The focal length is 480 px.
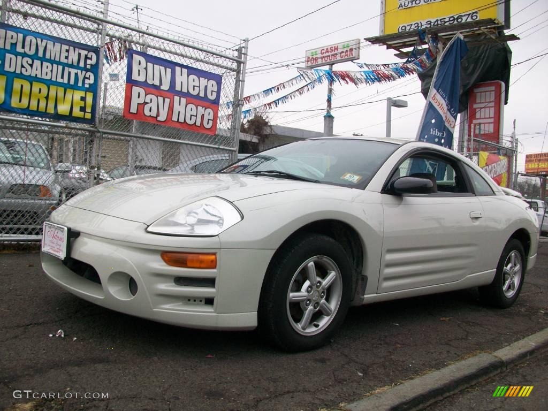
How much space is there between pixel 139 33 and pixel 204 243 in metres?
3.95

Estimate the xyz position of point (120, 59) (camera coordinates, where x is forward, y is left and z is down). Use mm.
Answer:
(5422, 1748, -1663)

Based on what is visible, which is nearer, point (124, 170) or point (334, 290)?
point (334, 290)

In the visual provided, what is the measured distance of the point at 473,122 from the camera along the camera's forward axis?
14148mm

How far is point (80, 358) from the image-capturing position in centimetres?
245

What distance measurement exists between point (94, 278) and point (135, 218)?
0.47 meters

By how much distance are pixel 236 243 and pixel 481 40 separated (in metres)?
13.8

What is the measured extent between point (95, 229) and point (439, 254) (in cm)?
243

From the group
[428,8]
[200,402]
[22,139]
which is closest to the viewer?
[200,402]

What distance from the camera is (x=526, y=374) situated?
2967 millimetres

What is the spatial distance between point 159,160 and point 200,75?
121cm

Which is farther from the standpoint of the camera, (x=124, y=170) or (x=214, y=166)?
(x=214, y=166)

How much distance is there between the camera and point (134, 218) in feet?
8.53

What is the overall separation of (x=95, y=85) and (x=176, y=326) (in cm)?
346

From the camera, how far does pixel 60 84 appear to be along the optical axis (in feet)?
16.2

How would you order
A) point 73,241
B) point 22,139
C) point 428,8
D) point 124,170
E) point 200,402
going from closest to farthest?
point 200,402, point 73,241, point 22,139, point 124,170, point 428,8

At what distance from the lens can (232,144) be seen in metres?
6.60

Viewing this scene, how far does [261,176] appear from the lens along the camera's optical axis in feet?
11.3

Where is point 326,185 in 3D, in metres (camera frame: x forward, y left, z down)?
(3.13, -0.34, -0.13)

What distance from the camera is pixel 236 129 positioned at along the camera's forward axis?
21.8 ft

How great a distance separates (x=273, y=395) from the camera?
227 centimetres

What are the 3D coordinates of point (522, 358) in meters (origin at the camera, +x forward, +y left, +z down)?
(3.15, -1.64, 1.01)

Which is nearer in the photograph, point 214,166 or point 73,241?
point 73,241
